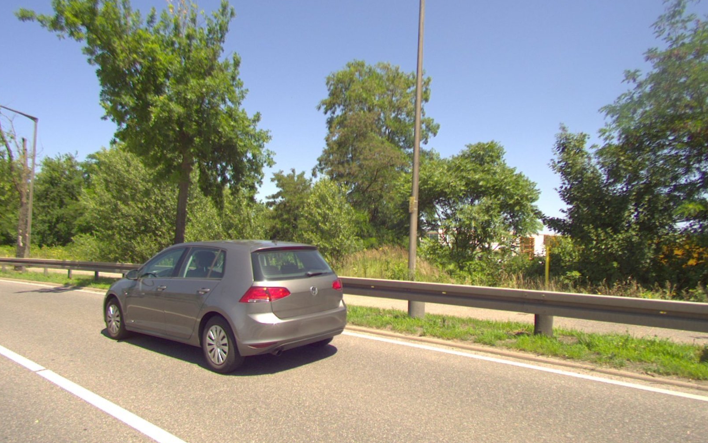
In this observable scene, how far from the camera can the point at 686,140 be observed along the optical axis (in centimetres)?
933

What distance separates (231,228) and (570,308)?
690 inches

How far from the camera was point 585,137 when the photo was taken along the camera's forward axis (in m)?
9.82

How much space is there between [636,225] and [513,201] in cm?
713

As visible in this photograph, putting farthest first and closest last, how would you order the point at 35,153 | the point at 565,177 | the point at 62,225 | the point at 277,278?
the point at 62,225 → the point at 35,153 → the point at 565,177 → the point at 277,278

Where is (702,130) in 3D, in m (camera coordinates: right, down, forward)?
(6.07, -1.54, 8.00)

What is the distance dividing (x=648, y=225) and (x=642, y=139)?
1.58 meters

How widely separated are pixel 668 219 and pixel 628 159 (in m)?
1.29

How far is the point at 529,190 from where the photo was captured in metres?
16.0

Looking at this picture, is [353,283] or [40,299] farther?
[40,299]

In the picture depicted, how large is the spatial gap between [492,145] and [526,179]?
184cm

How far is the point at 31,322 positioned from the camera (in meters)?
7.75

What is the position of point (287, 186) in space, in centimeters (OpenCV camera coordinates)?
(-369, -190, 2430)

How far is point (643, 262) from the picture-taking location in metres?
8.68

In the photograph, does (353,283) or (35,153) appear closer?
(353,283)

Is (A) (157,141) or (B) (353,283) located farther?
(A) (157,141)

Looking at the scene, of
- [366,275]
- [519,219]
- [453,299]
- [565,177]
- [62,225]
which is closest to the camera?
[366,275]

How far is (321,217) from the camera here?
746 inches

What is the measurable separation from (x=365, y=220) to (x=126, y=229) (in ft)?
41.7

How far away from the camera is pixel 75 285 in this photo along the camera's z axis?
13.5 metres

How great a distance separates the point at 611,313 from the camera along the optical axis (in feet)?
17.2

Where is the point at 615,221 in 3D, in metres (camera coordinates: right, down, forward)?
(5.18, 0.01, 8.98)

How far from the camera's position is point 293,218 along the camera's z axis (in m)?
24.5
